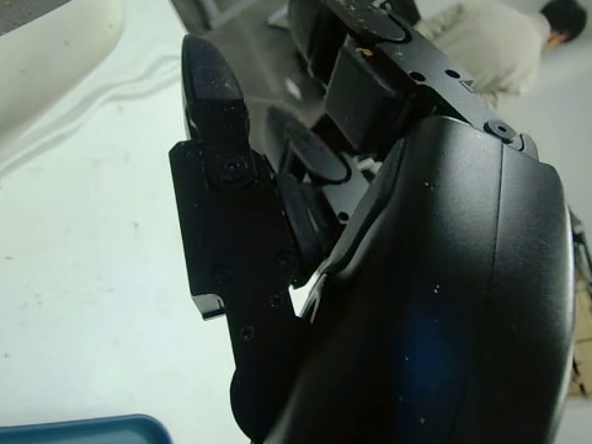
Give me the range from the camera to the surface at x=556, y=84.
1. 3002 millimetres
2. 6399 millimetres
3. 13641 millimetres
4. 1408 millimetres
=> 1
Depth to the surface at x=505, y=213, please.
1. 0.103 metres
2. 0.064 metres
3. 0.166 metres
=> 2
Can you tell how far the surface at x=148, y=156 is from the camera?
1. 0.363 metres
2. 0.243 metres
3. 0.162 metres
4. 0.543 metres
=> 1
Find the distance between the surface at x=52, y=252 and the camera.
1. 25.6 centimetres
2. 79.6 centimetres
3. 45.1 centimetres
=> 1
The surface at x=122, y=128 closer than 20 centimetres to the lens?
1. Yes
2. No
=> 2
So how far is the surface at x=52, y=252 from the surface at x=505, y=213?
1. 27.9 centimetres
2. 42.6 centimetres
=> 1
